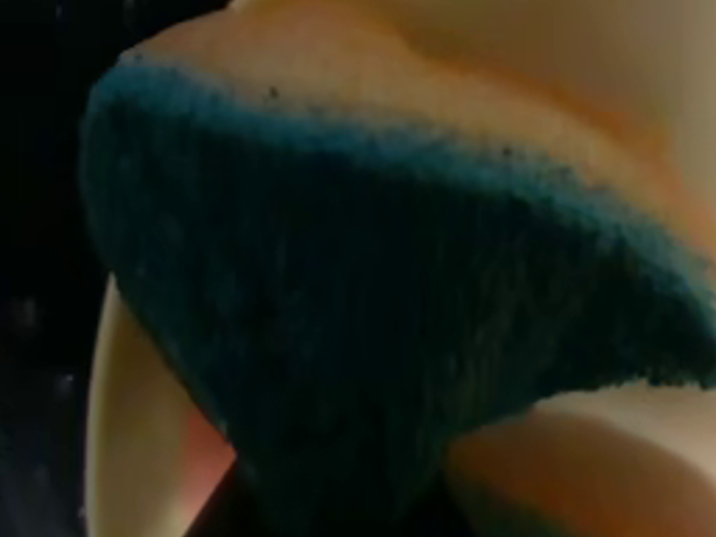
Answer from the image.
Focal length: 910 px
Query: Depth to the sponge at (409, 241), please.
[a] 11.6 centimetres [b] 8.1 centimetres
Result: b
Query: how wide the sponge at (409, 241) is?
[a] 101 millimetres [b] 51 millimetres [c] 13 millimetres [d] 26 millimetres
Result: b
